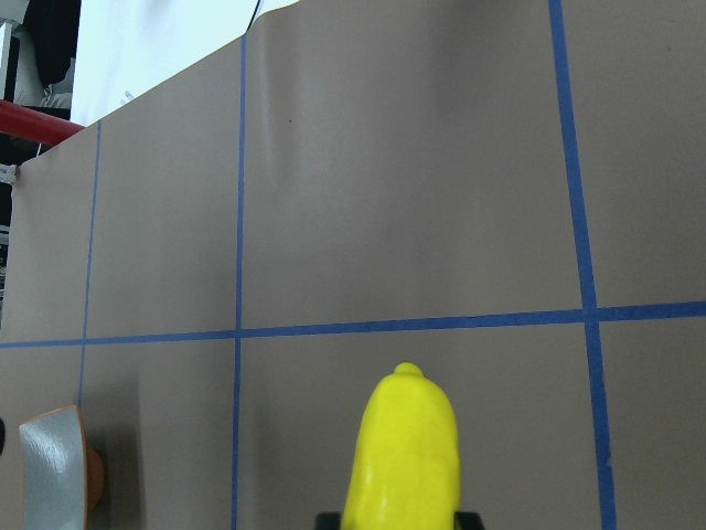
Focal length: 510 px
The real-world distance between the spot at (245, 131) and the spot at (81, 148) is approximately 19.1 inches.
The spot at (82, 103) lies at roughly 48.9 inches from the camera.
Between the spot at (159, 124) and the spot at (245, 131), the greater distance from the camera belongs to the spot at (159, 124).
